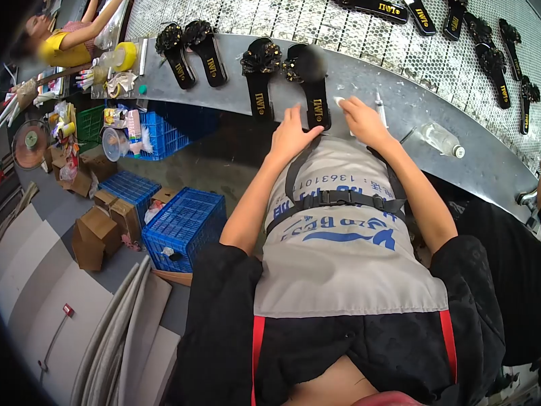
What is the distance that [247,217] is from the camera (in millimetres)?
408

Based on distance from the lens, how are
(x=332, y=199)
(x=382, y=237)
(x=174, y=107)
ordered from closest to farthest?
(x=382, y=237)
(x=332, y=199)
(x=174, y=107)

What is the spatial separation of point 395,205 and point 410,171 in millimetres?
101

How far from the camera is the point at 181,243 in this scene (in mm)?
1266

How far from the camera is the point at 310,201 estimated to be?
13.38 inches

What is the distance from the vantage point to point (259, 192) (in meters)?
0.43

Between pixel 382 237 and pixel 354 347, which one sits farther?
pixel 382 237

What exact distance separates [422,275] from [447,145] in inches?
15.18

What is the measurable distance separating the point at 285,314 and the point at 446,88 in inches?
28.12

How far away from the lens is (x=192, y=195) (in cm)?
177.2

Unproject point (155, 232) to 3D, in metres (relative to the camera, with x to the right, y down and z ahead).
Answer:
(-0.813, 0.213, 1.284)

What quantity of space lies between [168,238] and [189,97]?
998 millimetres

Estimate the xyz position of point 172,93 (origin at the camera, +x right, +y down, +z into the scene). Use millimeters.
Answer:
(-352, -370, 592)

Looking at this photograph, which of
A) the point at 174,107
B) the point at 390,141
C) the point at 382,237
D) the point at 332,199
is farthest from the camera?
the point at 174,107

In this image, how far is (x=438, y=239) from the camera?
299 millimetres

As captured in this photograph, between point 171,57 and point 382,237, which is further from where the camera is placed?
point 171,57

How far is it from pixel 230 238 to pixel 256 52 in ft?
1.48

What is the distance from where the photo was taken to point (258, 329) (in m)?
0.17

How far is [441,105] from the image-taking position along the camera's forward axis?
0.40 metres

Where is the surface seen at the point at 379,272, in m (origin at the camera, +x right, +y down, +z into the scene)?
(0.105, 0.070, 0.176)

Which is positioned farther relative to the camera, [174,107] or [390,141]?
[174,107]

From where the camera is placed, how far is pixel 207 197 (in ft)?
5.72

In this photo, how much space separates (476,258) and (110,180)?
8.749ft
